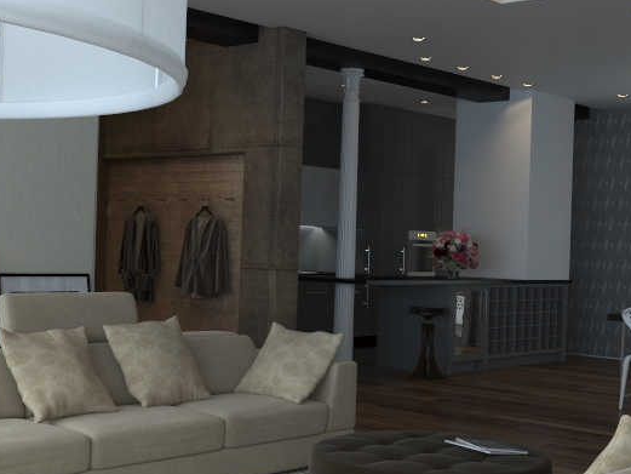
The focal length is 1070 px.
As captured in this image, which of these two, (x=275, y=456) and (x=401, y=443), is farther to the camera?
(x=275, y=456)

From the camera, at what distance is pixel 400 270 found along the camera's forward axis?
13.6 metres

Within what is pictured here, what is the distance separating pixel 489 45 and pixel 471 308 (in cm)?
291

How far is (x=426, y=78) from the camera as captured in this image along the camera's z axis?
34.9 feet

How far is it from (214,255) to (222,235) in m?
0.18

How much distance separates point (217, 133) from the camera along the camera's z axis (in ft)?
30.2

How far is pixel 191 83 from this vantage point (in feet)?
31.0

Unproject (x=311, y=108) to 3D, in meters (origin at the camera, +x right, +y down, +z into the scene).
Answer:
(-0.04, -1.55, 12.92)

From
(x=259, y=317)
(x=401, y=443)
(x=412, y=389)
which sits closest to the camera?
(x=401, y=443)

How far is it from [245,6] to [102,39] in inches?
295

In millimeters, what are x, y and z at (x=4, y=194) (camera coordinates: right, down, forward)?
(-1976, -270, 6857)

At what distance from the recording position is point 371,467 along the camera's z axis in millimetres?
4288

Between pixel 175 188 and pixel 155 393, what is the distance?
4460 mm

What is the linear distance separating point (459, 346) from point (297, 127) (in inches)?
125

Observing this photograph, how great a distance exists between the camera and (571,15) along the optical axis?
7.90 m

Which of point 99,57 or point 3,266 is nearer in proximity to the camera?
point 99,57

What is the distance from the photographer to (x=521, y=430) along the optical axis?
24.3ft

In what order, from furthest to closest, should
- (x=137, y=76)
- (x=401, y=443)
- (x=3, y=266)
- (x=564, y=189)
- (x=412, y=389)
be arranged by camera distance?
(x=564, y=189) → (x=412, y=389) → (x=3, y=266) → (x=401, y=443) → (x=137, y=76)

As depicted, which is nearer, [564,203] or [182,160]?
[182,160]

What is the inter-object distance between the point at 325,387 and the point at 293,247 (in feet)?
9.85

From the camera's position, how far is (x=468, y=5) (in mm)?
7714

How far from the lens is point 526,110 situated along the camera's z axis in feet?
38.1

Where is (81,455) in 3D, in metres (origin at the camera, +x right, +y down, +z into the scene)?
(-1.01, 0.94, 4.67)
